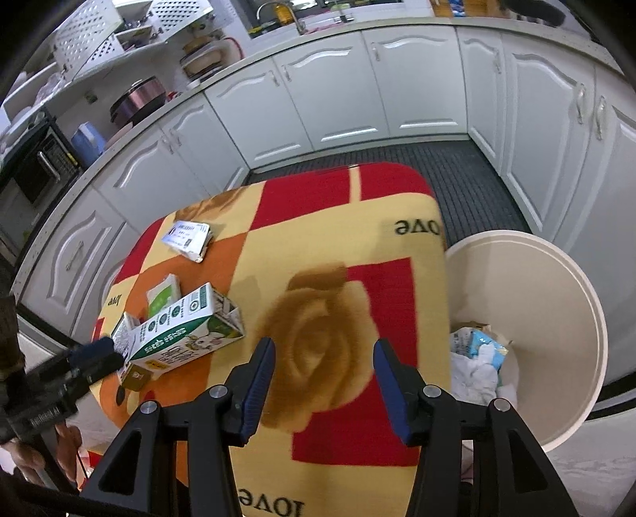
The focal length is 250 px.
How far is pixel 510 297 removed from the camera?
29.9 centimetres

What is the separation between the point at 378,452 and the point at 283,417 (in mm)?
71

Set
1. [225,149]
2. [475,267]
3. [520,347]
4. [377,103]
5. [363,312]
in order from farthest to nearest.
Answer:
[225,149] > [377,103] > [520,347] > [475,267] > [363,312]

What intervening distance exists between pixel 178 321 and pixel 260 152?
146.8 centimetres

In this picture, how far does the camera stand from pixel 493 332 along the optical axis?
0.377m

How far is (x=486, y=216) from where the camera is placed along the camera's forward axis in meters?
0.764

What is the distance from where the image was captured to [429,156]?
1.057 meters

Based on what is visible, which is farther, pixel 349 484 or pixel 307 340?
pixel 307 340

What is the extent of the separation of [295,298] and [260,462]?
0.139 meters

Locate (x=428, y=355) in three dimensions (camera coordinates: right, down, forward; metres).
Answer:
(0.073, 0.050, 0.149)

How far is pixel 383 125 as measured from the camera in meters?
1.100

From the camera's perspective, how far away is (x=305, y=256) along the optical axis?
0.231 m

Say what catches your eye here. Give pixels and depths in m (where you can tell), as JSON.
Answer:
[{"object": "white bin", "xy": [557, 318]}, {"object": "table held wrappers", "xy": [477, 358], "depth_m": 0.321}]

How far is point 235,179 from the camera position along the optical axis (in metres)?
1.328

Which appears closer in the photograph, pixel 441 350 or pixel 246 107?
pixel 441 350

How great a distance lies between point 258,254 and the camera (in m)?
0.256

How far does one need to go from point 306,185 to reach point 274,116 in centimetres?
117.2

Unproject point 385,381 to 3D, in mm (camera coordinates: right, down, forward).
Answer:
(27, 40, 91)
